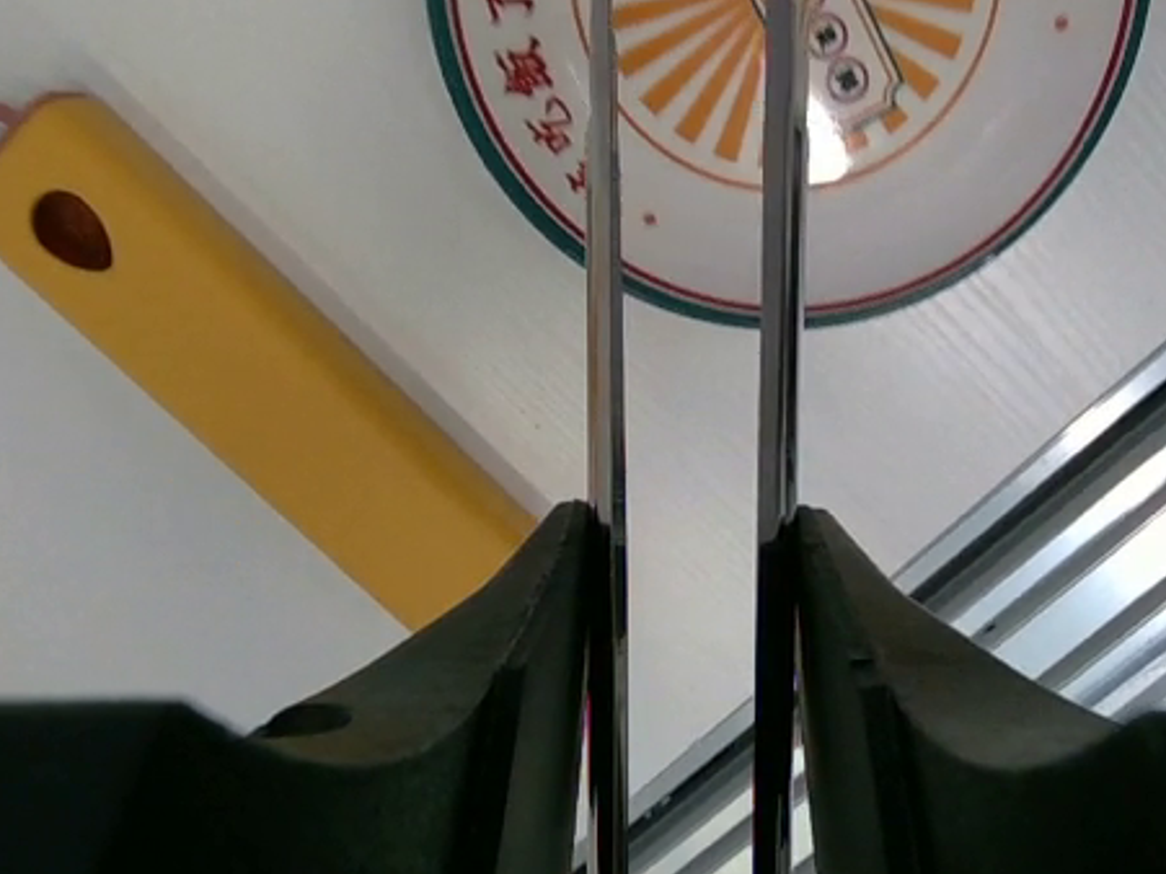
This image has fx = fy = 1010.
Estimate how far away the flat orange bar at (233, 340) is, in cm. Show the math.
Physical size ≈ 5.4 cm
Opposite edges: (169, 411), (288, 279)
Size in pixels = √((288 - 169)² + (411 - 279)²) = 178 px
Depth = focal length · physical size / size in pixels = 1010 · 5.4 / 178 = 30.6 cm
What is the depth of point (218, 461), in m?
0.340
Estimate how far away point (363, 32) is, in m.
0.302
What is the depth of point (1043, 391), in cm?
33.3
